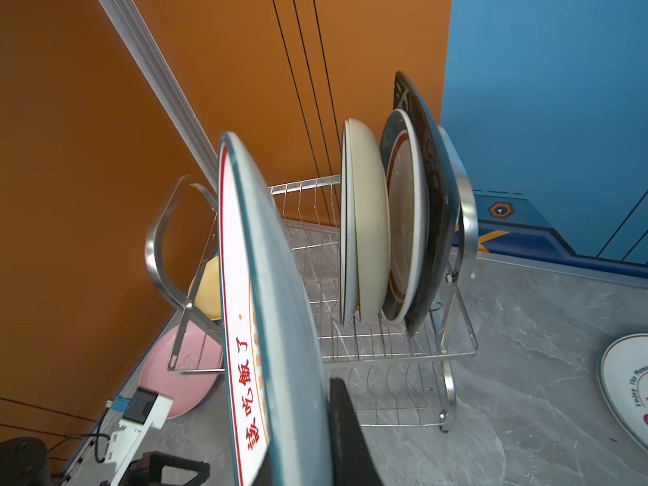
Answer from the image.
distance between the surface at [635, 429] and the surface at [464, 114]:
20.3in.
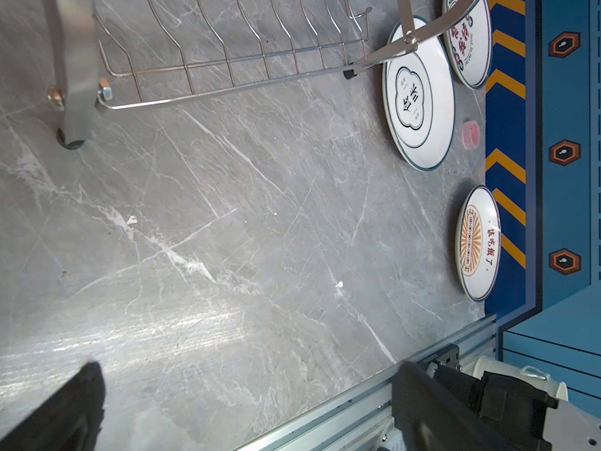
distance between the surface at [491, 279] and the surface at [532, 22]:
19.8in.
